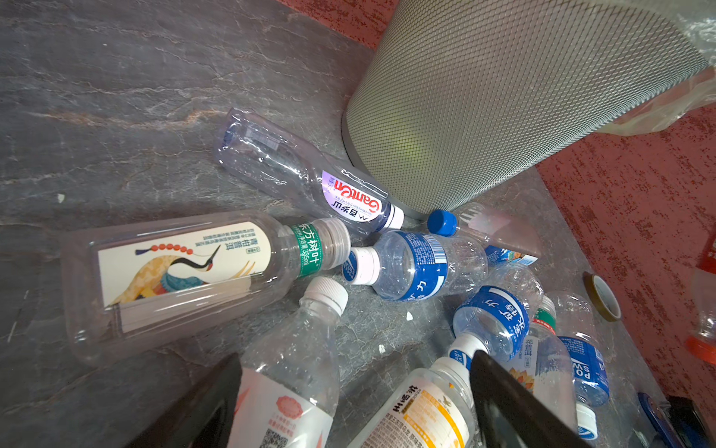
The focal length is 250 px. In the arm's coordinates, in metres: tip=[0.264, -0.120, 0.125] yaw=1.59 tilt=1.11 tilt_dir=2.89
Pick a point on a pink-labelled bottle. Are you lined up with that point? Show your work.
Pink-labelled bottle: pixel (286, 387)
Going straight down, the gripper lands at: (301, 377)
Gap right in the image ≈ -0.007 m
Gap up in the image ≈ -0.005 m
Image right, in the arm's axes = (cos(yaw), sin(yaw)) = (cos(1.59), sin(1.59)) = (-0.019, 1.000)
Image up, in the arm's axes = (-sin(yaw), cos(yaw)) = (-1.000, -0.019)
Move = gap right × image right + gap up × image up = -0.007 × (-0.019, 1.000) + (-0.005) × (-1.000, -0.019) = (0.005, -0.007) m
Target = tip + move = (0.264, -0.120) + (0.005, -0.007) = (0.269, -0.127) m
Distance to move = √(0.005² + (-0.007)²) = 0.009 m
Lined up (within 0.02 m)? 0.009 < 0.02, so yes
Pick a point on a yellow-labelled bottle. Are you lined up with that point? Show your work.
Yellow-labelled bottle: pixel (422, 411)
Going straight down, the gripper lands at: (301, 377)
Gap right in the image ≈ 0.094 m
Gap up in the image ≈ -0.017 m
Image right, in the arm's axes = (cos(yaw), sin(yaw)) = (cos(1.59), sin(1.59)) = (-0.019, 1.000)
Image up, in the arm's axes = (-sin(yaw), cos(yaw)) = (-1.000, -0.019)
Move = gap right × image right + gap up × image up = 0.094 × (-0.019, 1.000) + (-0.017) × (-1.000, -0.019) = (0.015, 0.094) m
Target = tip + move = (0.264, -0.120) + (0.015, 0.094) = (0.279, -0.026) m
Distance to move = √(0.015² + 0.094²) = 0.095 m
Lined up (within 0.02 m)? 0.095 ≥ 0.02, so no
